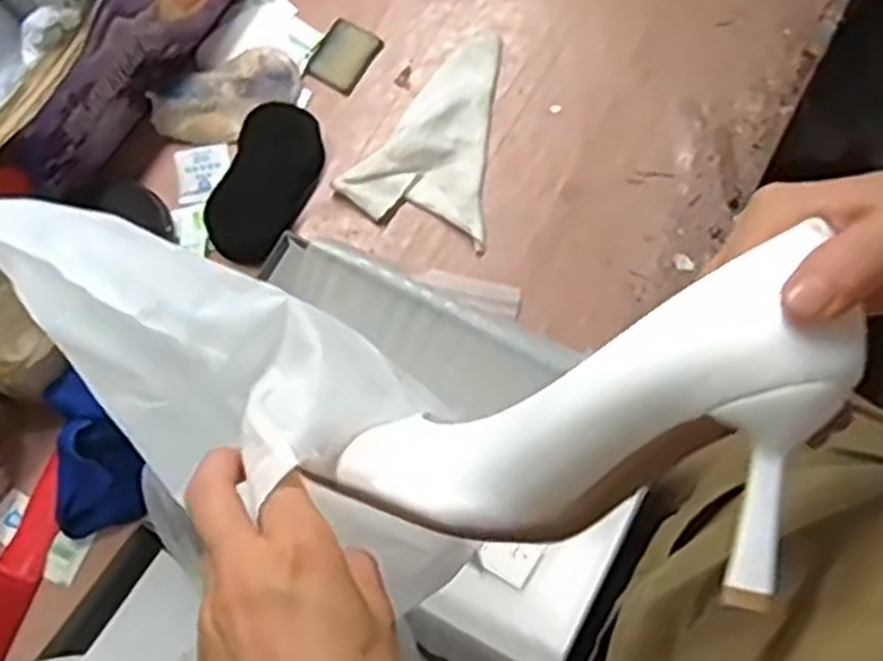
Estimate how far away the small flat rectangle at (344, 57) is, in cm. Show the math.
Endpoints: (362, 28), (323, 83)
Actual size ≈ 5.8 cm
Size in the image = √((362 − 323)² + (83 − 28)²) = 67 px
Focal length ≈ 890 px
Depth = focal length × actual size ÷ size in the image = 890 × 5.8 ÷ 67 = 77.0 cm
